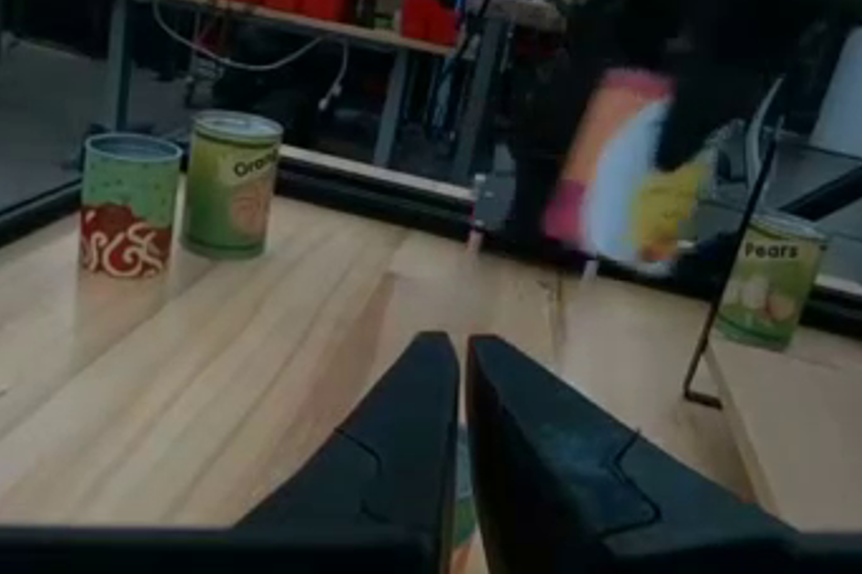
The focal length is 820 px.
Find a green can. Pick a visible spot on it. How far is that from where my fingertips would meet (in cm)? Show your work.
Where the fingertips would meet: at (475, 381), depth ≈ 11.0 cm
Green can: at (784, 244), depth ≈ 64.2 cm
Forward = object depth − fingertip depth = 64.2 − 11.0 = 53.2 cm
Right of the fingertips ≈ 29.3 cm
Down from the fingertips ≈ -1.4 cm
Distance = √(forward² + right² + down²) = √(53.2² + 29.3² + (-1.4)²) = 60.8 cm
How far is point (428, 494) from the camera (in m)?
0.064
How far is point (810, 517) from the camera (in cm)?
36.4
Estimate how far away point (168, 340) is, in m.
0.494
